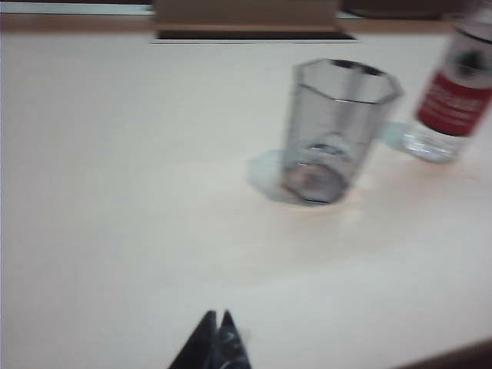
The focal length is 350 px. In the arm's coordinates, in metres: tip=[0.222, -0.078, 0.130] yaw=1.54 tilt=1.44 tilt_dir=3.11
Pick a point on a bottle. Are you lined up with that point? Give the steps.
Bottle: at (453, 104)
Where the gripper would land if it went straight down: below the picture
Offset right in the picture ~ 0.199 m
Offset up in the picture ~ 0.262 m
Picture right, in the arm's axes = (cos(yaw), sin(yaw)) = (cos(1.54), sin(1.54)) = (0.031, 1.000)
Picture up, in the arm's axes = (-sin(yaw), cos(yaw)) = (-1.000, 0.031)
Move = offset right * picture right + offset up * picture up = 0.199 * (0.031, 1.000) + 0.262 * (-1.000, 0.031) = (-0.256, 0.207) m
Goal = tip + move = (0.222, -0.078) + (-0.256, 0.207) = (-0.034, 0.129) m
Length of the move = sqrt((-0.256)**2 + 0.207**2) = 0.329 m
Lined up (within 0.02 m)? 0.329 >= 0.02, so no
